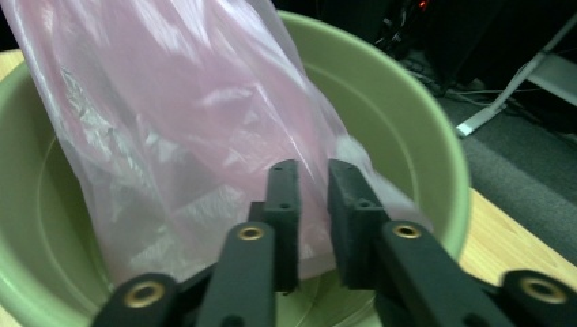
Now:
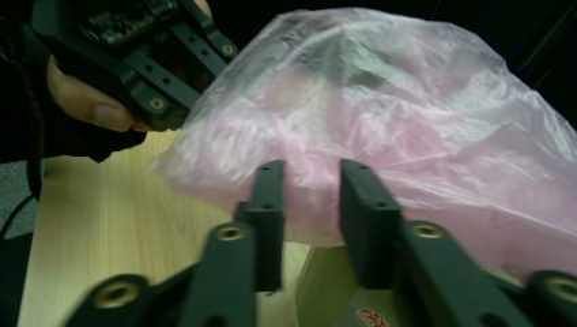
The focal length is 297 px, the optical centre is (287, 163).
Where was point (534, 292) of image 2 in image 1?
on the gripper
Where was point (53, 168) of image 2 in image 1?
out of view
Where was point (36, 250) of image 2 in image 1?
out of view
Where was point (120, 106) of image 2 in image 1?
out of view
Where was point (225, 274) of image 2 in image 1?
on the gripper
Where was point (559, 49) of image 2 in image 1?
out of view
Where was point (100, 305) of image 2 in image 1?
on the gripper
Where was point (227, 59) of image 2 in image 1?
moved
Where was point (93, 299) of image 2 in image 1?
on the gripper
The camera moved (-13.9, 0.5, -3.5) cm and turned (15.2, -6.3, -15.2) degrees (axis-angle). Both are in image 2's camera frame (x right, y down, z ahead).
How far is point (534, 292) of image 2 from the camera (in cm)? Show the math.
Same point in image 1: it moves with the camera, so can't triangulate
Depth by eye: about 5.6 cm
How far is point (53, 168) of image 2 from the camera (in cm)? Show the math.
Same point in image 1: out of view, so can't triangulate
Depth by eye: about 33.1 cm
